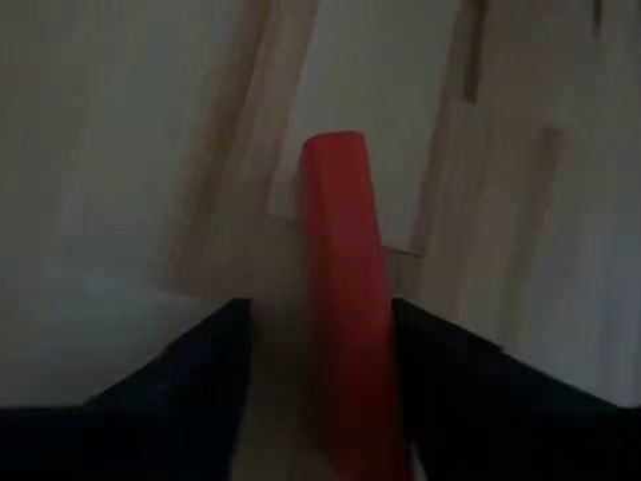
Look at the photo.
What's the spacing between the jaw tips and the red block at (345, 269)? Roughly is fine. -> approximately 2 cm
